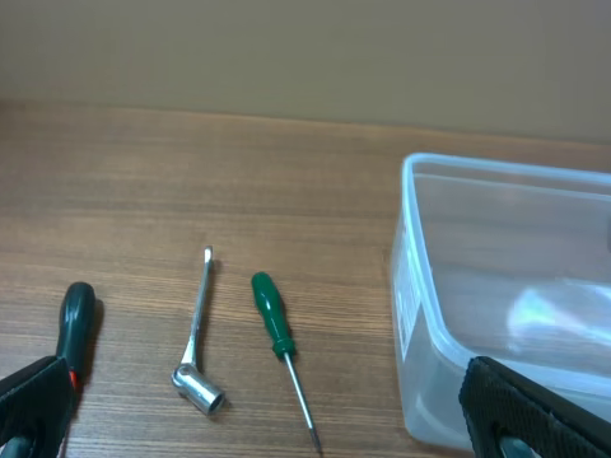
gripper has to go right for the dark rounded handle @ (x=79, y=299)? No
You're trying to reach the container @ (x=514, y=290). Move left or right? From what I can see, right.
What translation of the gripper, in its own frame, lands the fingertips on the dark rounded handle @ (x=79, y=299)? You'd move 5.2 inches left, 3.8 inches down and 6.4 inches forward.
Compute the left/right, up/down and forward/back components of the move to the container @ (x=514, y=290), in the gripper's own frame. The hand-frame displacement from the fingertips to the container @ (x=514, y=290) is 8.0 inches right, 4.9 inches down and 8.4 inches forward.
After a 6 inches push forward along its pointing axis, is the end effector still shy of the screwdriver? Yes
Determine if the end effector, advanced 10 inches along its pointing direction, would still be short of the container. No
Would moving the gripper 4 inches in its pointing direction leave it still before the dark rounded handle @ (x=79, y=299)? Yes
